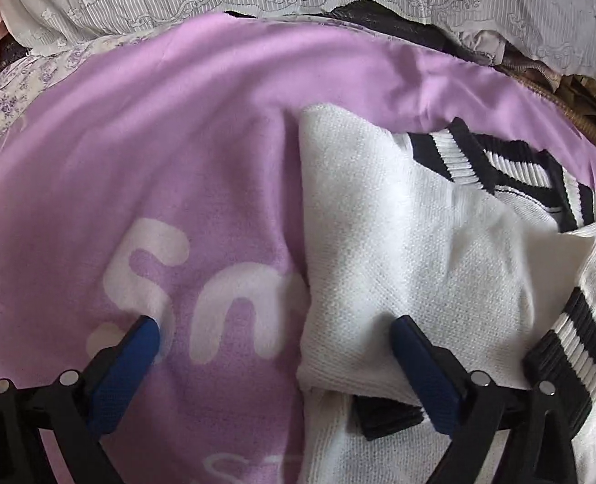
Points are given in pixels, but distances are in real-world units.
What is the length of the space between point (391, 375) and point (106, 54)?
47.2 centimetres

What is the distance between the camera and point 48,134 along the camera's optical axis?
0.543ft

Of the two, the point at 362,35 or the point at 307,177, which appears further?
the point at 362,35

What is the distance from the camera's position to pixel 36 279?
0.101 meters

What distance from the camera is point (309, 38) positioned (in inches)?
9.15

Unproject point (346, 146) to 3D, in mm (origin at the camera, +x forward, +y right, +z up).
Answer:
(143, 27, 51)

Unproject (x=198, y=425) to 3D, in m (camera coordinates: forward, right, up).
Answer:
(0.081, -0.035, -0.067)

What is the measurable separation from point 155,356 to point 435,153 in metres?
0.210

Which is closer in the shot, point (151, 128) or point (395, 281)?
point (395, 281)

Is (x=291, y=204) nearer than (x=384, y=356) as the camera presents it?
No

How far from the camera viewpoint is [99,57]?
0.846 feet

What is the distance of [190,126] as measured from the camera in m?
0.166

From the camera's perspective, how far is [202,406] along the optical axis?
8.5cm

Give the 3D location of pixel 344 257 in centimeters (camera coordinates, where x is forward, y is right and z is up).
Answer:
(10.9, 1.8, -0.6)

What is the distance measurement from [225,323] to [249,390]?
0.090 feet

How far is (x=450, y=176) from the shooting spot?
16.9 centimetres

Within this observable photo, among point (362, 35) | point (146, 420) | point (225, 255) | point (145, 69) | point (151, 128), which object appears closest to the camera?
point (146, 420)

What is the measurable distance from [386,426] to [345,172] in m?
0.114

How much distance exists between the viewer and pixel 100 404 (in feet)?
0.178

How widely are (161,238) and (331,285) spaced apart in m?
0.079

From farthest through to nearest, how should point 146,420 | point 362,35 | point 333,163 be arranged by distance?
1. point 362,35
2. point 333,163
3. point 146,420

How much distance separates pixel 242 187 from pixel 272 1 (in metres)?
0.419

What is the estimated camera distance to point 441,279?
126 millimetres
